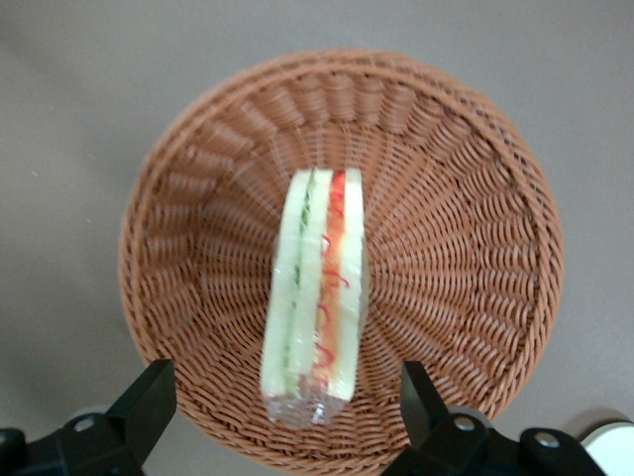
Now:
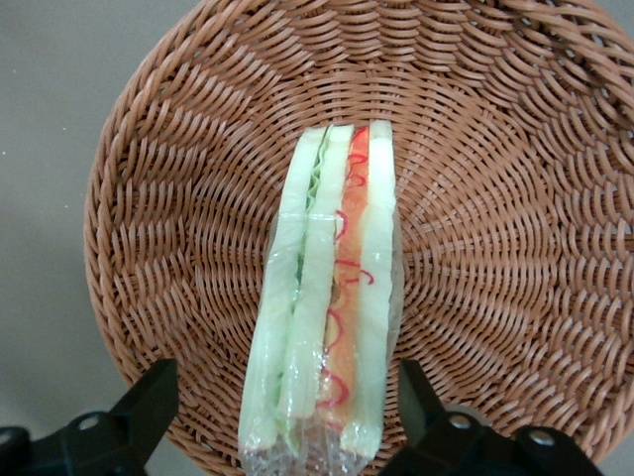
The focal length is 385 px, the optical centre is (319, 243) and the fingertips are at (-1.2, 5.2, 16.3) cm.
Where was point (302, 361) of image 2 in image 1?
[304, 340]
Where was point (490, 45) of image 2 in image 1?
[430, 120]
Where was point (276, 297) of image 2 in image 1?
[282, 296]
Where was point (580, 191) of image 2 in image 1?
[491, 224]
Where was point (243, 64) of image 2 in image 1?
[251, 120]
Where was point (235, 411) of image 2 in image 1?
[231, 389]
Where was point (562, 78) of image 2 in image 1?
[476, 148]
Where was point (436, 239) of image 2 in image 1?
[391, 255]
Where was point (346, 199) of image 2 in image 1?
[329, 227]
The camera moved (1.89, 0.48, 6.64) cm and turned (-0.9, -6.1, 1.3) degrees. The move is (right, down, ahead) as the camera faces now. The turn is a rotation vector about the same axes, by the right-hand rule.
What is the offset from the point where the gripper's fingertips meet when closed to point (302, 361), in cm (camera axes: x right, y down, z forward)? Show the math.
Same point in image 1: (304, 340)
Lens distortion: small
Without the rotation = (304, 340) rotated by (0.9, 6.1, -1.3) degrees = (347, 334)
Disparity in x = 347 - 302 = 45 px
Pixels from centre = 347 - 319 = 28 px
Depth = (focal length * move right - pixels from centre * move ahead) / disparity = (385 * 1.89 - 28 * 6.64) / 45 = (727.65 - 185.92) / 45 = 541.73 / 45 = 12.0 cm
Right of the camera = (x - centre x) * depth / focal length = (302 - 319) * 12.0 / 385 = -0.5 cm
Down from the camera = (y - centre y) * depth / focal length = (361 - 243) * 12.0 / 385 = 3.7 cm
From the fingertips = (right, down, depth) - fingertips = (-0.5, 3.7, 12.0) - (-1.2, 5.2, 16.3) = (0.7, -1.5, -4.3) cm
Between the fingers? no
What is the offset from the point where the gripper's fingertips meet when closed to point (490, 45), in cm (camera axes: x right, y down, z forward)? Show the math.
Same point in image 1: (430, 120)
Lens distortion: small
Without the rotation = (430, 120) rotated by (0.9, 6.1, -1.3) degrees = (474, 105)
Disparity in y = 105 - 45 = 60 px
Pixels from centre = 105 - 243 = -138 px
Depth = (focal length * move down - pixels from centre * move ahead) / disparity = (385 * 0.48 - (-138) * 6.64) / 60 = (184.8 - (-916.32)) / 60 = 1101.12 / 60 = 18.4 cm
Right of the camera = (x - centre x) * depth / focal length = (490 - 319) * 18.4 / 385 = 8.2 cm
Down from the camera = (y - centre y) * depth / focal length = (45 - 243) * 18.4 / 385 = -9.5 cm
From the fingertips = (right, down, depth) - fingertips = (8.2, -9.5, 18.4) - (-1.2, 5.2, 16.3) = (9.4, -14.7, 2.1) cm
Between the fingers? no
